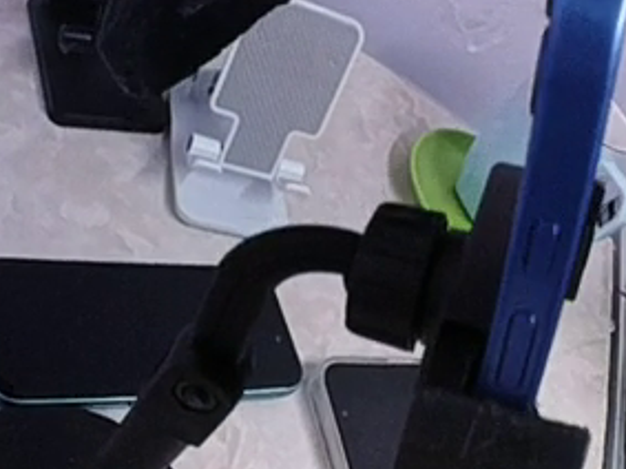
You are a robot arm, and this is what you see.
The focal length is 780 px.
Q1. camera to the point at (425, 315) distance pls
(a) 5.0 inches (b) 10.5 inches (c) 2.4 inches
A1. a

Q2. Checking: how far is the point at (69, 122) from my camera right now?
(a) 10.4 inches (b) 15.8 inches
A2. b

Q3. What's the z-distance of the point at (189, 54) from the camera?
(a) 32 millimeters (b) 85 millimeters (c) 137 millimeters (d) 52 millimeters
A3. c

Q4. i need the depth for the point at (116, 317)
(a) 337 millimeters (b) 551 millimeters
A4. a

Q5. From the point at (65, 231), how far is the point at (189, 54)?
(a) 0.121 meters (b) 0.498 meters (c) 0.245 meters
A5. c

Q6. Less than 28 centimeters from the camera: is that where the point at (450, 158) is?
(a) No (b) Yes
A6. a

